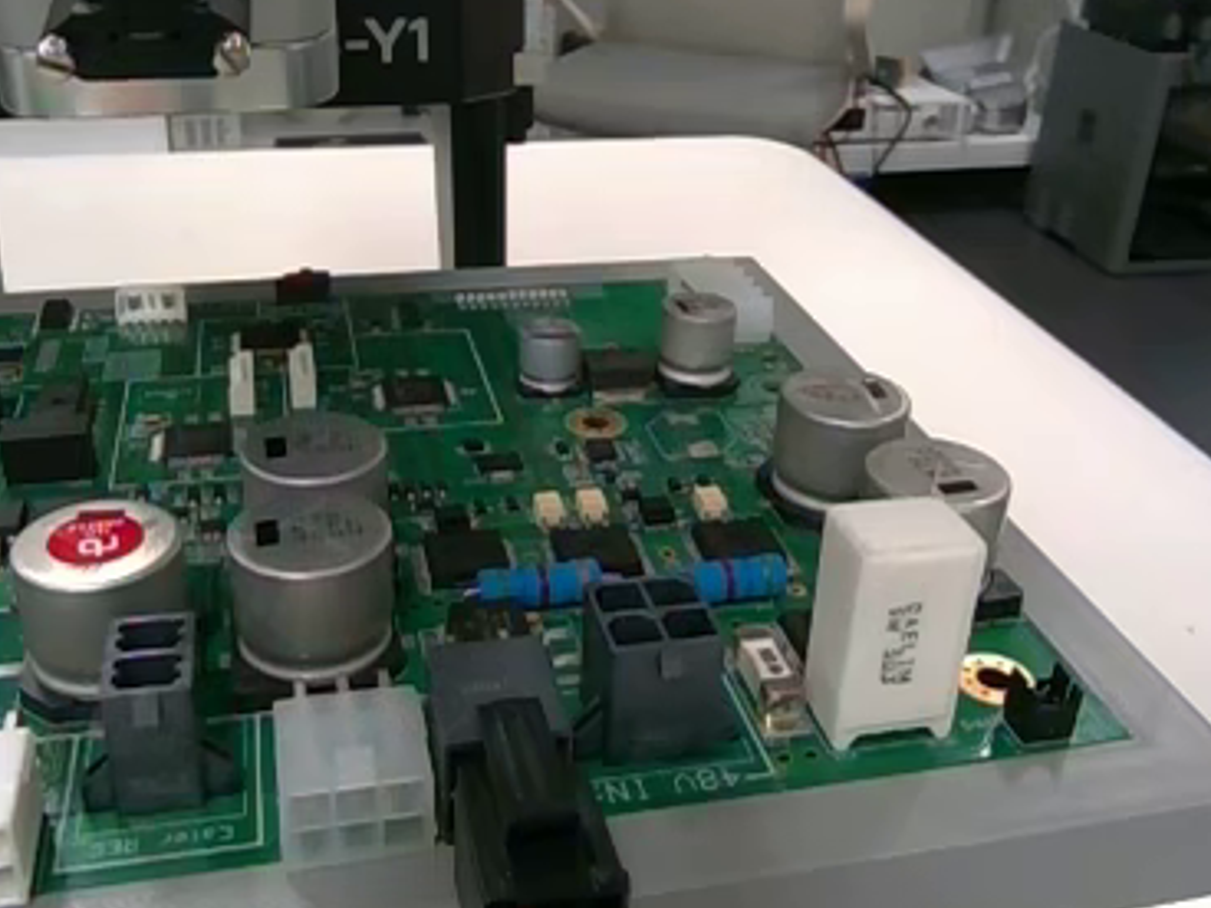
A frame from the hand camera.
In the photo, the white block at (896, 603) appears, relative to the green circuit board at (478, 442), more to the right.
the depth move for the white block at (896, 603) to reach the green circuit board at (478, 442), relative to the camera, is farther
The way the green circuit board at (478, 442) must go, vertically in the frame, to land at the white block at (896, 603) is down.
